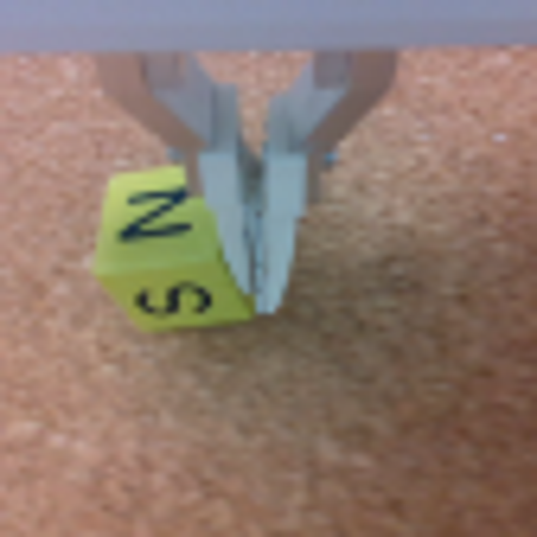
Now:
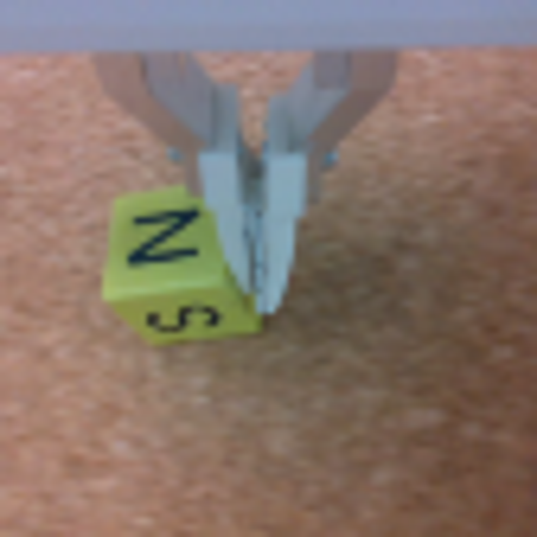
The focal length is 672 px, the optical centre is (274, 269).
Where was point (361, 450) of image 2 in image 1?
out of view
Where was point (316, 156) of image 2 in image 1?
moved
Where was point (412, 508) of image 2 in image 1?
out of view
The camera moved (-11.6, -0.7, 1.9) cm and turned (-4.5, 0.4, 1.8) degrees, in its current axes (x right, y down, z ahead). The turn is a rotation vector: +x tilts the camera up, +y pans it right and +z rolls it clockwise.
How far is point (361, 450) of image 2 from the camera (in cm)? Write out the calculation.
Match in image 1: out of view, so can't triangulate
Depth by eye: about 17.8 cm
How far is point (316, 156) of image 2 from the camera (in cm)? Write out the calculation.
Match in image 1: it moved, so can't triangulate
Depth by eye: about 19.9 cm
